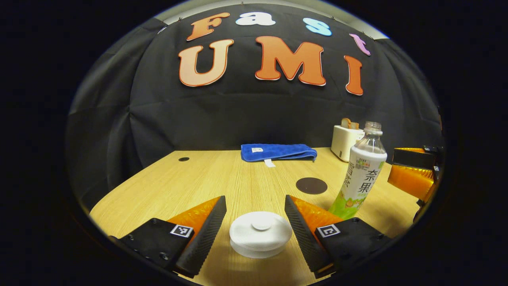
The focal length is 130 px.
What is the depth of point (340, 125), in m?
0.61
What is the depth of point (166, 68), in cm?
46.4
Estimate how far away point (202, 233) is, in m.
0.07
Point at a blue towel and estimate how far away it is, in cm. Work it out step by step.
Position in the image: (256, 152)
Opposite edges: (241, 152), (316, 152)
Apparent span = 316 - 241 = 75 px
Real span ≈ 36.2 cm
Depth = focal length · real span / apparent span = 130 · 36.2 / 75 = 62.7 cm
